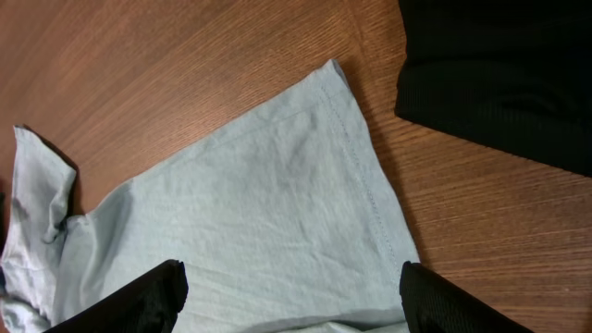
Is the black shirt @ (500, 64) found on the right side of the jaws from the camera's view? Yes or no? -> yes
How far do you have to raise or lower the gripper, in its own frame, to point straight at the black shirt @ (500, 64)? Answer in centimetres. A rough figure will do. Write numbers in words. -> six centimetres up
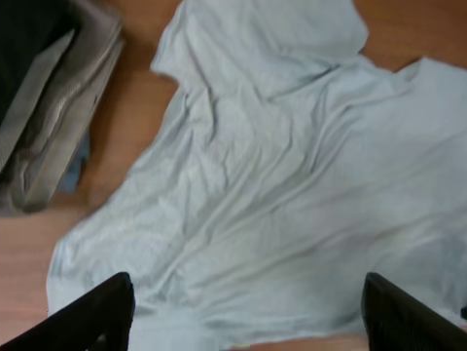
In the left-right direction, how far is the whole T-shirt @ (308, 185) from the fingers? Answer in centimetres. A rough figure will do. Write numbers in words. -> eight centimetres right
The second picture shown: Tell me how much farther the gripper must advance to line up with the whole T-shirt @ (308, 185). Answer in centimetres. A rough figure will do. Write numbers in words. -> thirty centimetres
